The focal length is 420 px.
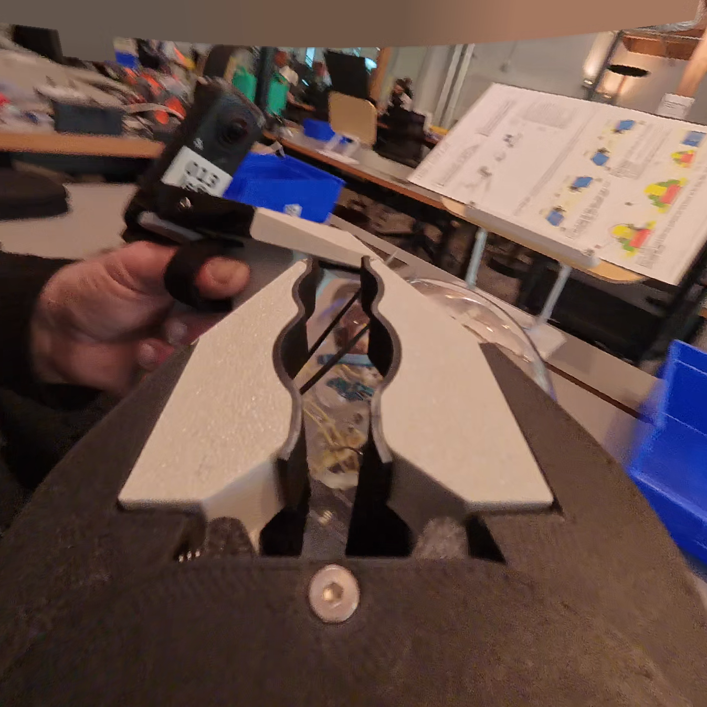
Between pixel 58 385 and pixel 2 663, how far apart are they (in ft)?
0.77

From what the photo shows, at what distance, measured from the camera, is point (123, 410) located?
0.08 meters

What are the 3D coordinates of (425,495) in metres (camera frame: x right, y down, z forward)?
(0.011, 0.022, 0.072)

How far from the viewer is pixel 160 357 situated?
216mm

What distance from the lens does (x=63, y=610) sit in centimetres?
5.4

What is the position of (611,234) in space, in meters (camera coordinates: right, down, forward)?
(0.371, -0.175, 0.605)

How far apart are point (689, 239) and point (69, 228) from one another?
35.57 inches

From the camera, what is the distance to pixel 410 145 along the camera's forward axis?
417.0cm

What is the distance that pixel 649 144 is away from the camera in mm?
637

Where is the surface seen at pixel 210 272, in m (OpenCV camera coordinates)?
(-0.067, -0.039, 0.191)

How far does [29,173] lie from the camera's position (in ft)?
2.19

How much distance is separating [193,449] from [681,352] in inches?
27.87

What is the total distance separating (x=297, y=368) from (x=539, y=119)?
815 millimetres

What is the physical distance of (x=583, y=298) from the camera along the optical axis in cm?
157.8

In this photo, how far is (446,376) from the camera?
3.44 inches

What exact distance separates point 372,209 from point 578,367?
2.63m

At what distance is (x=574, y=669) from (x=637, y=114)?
868 mm

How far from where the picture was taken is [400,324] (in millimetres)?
101
